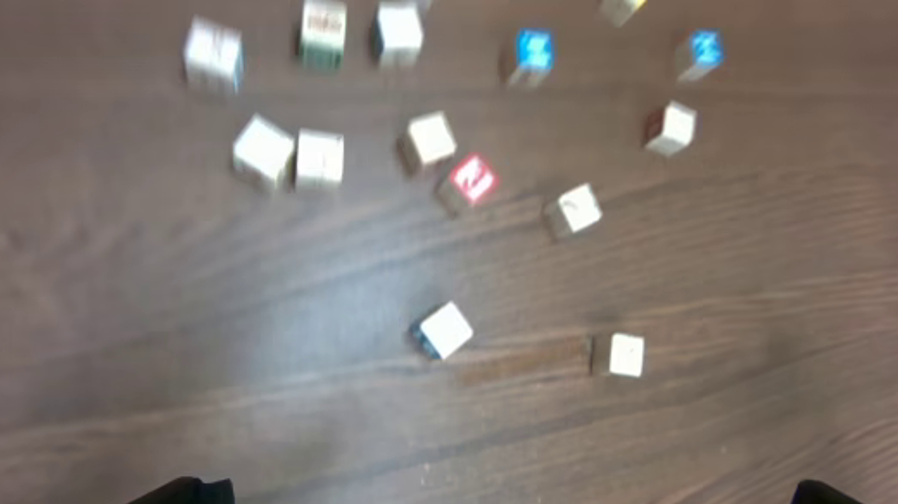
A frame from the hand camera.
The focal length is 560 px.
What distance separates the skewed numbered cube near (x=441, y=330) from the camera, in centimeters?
Around 40.8 cm.
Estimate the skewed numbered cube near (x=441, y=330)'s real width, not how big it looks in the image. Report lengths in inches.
About 1.5 in across.
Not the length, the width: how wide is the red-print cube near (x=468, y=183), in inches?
1.8 in or so.
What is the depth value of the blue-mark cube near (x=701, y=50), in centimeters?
Estimated at 53.3 cm.
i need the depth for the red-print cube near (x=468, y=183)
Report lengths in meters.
Estimated at 0.428 m.
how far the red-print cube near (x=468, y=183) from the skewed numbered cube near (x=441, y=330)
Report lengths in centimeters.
The distance is about 11.5 cm.
